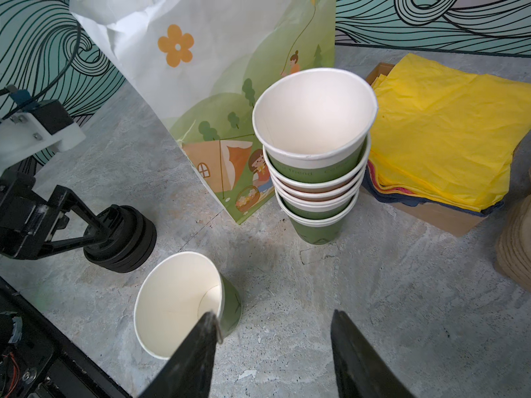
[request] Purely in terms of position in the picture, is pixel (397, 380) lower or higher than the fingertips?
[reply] lower
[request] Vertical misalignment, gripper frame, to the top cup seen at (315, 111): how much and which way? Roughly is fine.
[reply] 63 mm up
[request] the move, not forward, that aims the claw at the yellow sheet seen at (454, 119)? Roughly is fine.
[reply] 266 mm right, 37 mm up
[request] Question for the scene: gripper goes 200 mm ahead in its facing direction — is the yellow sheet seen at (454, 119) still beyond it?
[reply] yes
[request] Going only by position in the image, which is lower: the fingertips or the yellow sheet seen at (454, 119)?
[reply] the fingertips
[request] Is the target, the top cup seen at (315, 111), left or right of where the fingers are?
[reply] right
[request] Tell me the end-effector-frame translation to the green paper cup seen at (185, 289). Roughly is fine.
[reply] 107 mm left, 132 mm down, 137 mm forward
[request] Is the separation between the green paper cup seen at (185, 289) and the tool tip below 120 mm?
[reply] no
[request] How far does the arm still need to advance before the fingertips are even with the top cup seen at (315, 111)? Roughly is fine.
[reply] around 146 mm
